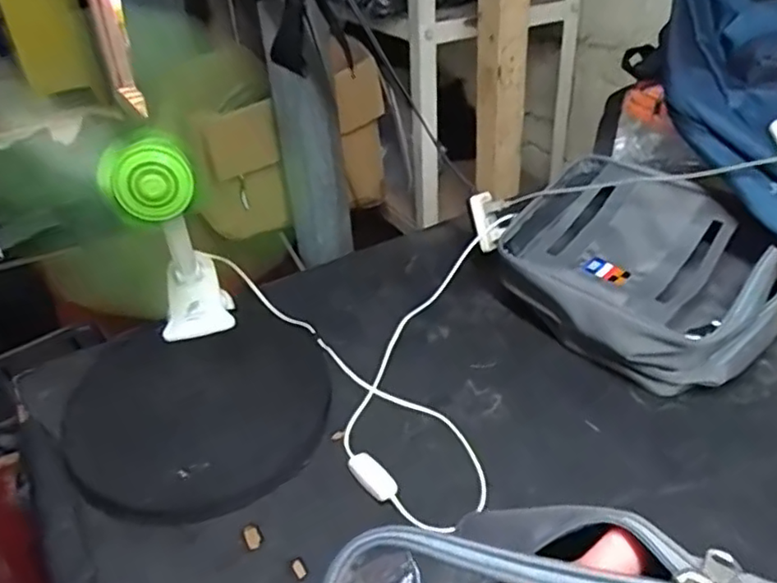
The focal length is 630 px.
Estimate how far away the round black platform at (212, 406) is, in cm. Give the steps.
Edges: (62, 420), (327, 418)
Actual size ≈ 28.8 cm
Size in pixels = √((327 − 62)² + (420 − 418)²) = 265 px
Depth = focal length × actual size / size in pixels = 630 × 28.8 / 265 = 68.5 cm
